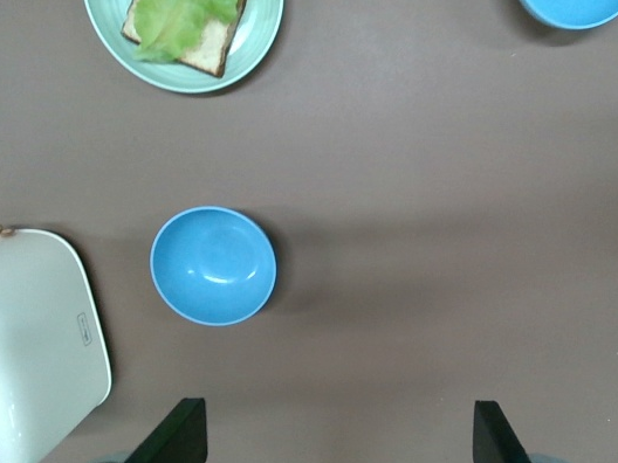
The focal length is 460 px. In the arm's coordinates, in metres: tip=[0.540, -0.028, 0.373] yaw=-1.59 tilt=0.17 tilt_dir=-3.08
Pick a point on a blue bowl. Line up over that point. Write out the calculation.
Blue bowl: at (212, 262)
Going straight down, the gripper lands at: (357, 209)
Offset right in the picture ≈ -0.171 m
Offset up in the picture ≈ -0.055 m
Picture right, in the arm's axes = (cos(yaw), sin(yaw)) = (cos(-1.59), sin(-1.59)) = (-0.019, -1.000)
Picture up, in the arm's axes = (-sin(yaw), cos(yaw)) = (1.000, -0.019)
Move = offset right × picture right + offset up × picture up = -0.171 × (-0.019, -1.000) + (-0.055) × (1.000, -0.019) = (-0.052, 0.172) m
Goal = tip + move = (0.540, -0.028) + (-0.052, 0.172) = (0.488, 0.144) m
Distance to move = √((-0.052)² + 0.172²) = 0.180 m
Already lined up (within 0.02 m)? 0.180 ≥ 0.02, so no
